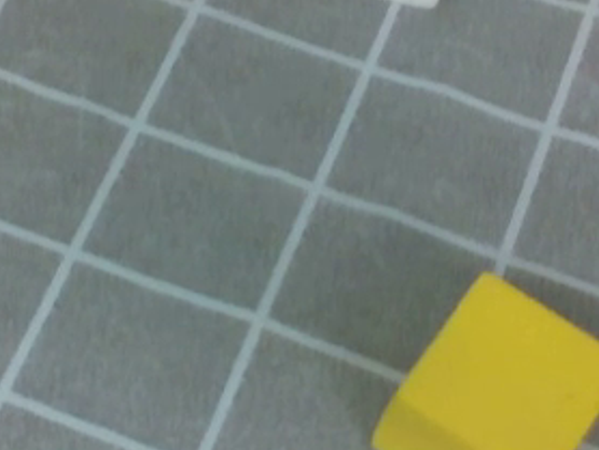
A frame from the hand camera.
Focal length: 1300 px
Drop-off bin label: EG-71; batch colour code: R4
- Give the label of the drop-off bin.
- EG-71
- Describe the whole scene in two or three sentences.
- A grey surface marked with pale, slightly uneven grid lines fills most of the view. A yellow block sits at the lower right, partly cut off by the edge of the photo. A small part of something white shows at the top edge.
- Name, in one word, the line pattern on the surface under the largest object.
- Grid
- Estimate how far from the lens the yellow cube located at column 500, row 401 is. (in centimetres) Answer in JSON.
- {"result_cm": 26.4}
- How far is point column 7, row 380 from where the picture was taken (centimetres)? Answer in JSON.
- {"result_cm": 29.1}
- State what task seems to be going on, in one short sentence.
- No task is clearly under way, though the camera may be viewing the yellow block to pick it up.
